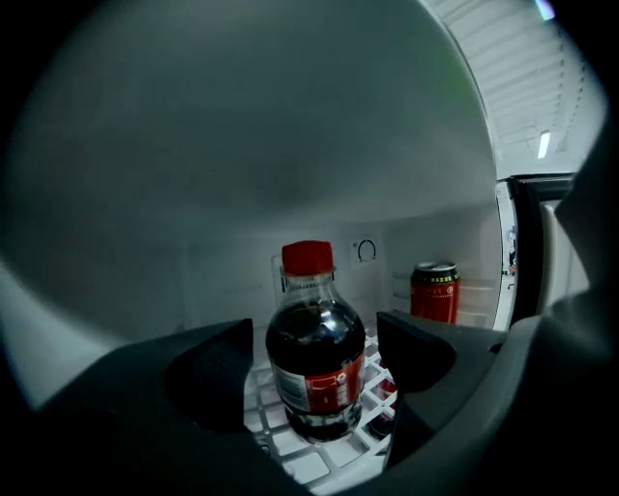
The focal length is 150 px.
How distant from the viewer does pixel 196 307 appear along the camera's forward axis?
141 mm

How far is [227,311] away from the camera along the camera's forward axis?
0.523 feet

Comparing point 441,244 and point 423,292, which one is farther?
point 441,244

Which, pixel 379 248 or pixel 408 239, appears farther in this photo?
pixel 379 248

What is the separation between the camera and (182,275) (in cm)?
13.4

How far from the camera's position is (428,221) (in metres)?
0.19

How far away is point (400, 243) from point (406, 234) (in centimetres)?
2.0

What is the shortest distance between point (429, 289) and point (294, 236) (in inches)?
7.26

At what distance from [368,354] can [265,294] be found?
0.17 m

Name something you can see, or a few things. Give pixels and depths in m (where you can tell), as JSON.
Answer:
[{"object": "wire shelf", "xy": [291, 449]}, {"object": "red can", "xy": [435, 293], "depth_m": 0.133}, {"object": "small cola bottle", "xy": [315, 357]}]

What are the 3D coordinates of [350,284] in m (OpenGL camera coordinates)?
(0.067, -0.066, -0.246)

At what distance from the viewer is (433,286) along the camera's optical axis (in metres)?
0.14

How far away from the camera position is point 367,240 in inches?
10.48

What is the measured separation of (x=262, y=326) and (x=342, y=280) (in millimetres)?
144

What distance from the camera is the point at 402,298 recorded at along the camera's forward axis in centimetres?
24.7

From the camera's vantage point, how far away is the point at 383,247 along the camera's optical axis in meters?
0.27

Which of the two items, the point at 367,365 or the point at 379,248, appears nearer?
the point at 367,365

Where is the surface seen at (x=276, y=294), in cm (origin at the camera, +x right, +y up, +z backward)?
(-5.0, -6.5, -19.2)
